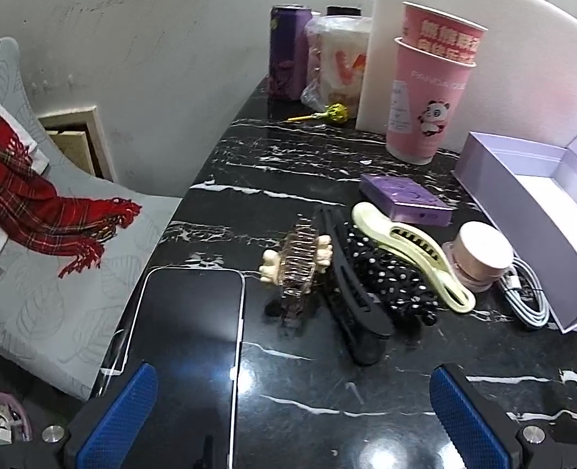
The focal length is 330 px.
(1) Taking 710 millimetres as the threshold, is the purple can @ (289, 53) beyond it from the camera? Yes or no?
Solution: no
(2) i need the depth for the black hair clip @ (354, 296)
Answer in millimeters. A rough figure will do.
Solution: 204
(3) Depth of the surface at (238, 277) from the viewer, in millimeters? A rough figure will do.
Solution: 221
